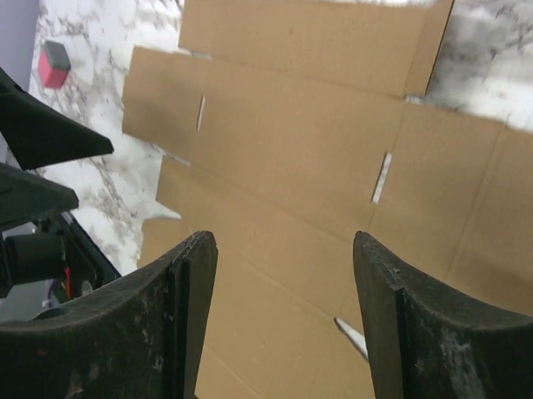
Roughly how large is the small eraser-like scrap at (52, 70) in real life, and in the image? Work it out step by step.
Physical span: about 5.8 cm
Edge pixels: (50, 87), (58, 43)
Span in the image = sqrt((58 - 50)^2 + (87 - 43)^2) = 45 px
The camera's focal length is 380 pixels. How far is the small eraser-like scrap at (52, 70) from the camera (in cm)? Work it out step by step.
Depth = focal length * physical span / span in the image = 380 * 5.8 / 45 = 49.0 cm
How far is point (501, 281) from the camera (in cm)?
18.4
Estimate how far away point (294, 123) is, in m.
0.261
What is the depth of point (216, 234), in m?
0.316
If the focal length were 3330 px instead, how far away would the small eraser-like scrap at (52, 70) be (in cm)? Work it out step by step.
Depth = focal length * physical span / span in the image = 3330 * 5.8 / 45 = 429.2 cm
